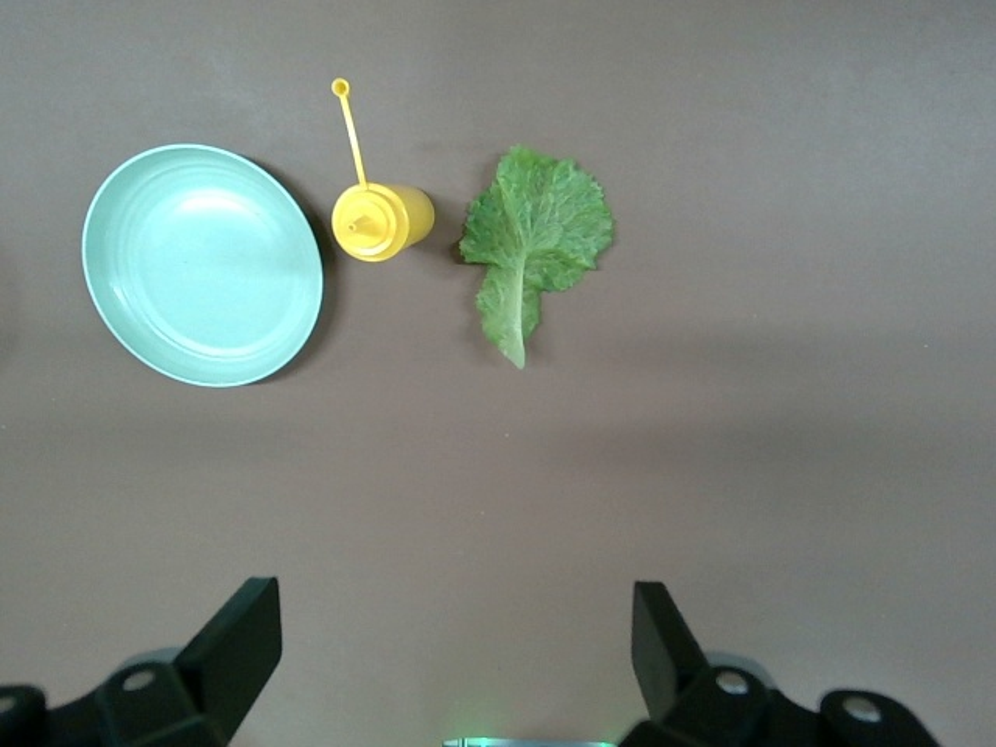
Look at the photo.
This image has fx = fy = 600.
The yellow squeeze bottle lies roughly 256 millimetres from the fingertips.
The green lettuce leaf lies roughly 373 millimetres from the fingertips.
